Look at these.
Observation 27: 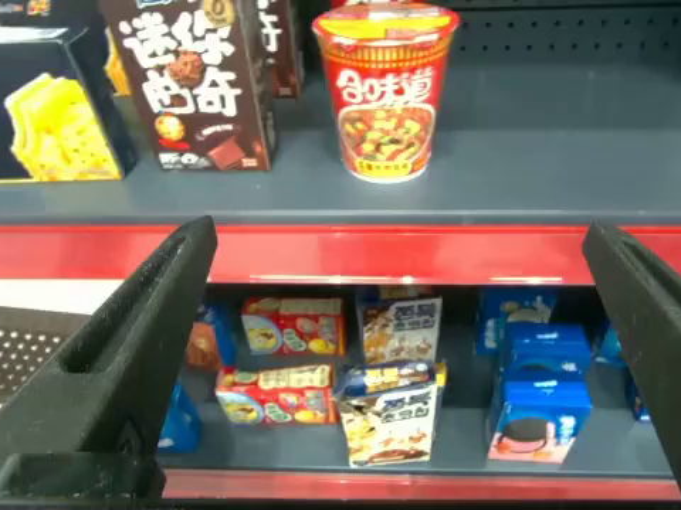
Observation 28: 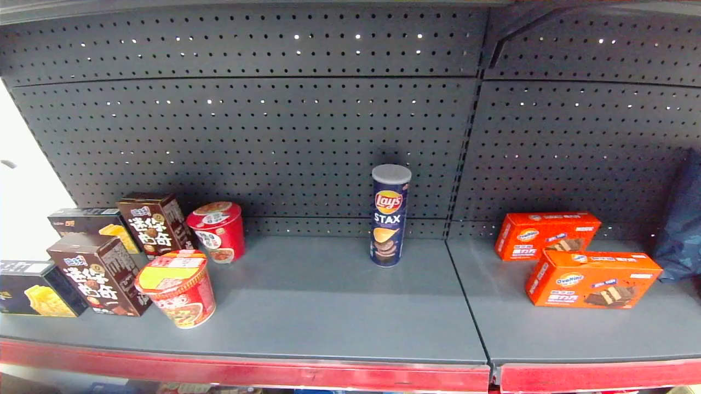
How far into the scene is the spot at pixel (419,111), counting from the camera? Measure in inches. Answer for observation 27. 12.0 inches
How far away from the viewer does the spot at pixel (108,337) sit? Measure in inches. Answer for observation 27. 3.6 inches
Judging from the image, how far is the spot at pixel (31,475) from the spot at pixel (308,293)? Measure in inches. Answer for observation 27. 23.7 inches
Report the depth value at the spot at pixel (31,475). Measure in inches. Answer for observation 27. 2.6 inches
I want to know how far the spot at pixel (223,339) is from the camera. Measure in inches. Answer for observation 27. 26.3 inches
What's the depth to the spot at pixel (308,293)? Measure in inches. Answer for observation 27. 26.2 inches
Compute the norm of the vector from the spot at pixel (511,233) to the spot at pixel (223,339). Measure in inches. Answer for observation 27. 18.6 inches
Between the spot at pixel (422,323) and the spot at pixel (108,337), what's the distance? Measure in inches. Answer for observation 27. 21.1 inches
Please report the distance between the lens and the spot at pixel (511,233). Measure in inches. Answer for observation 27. 12.1 inches
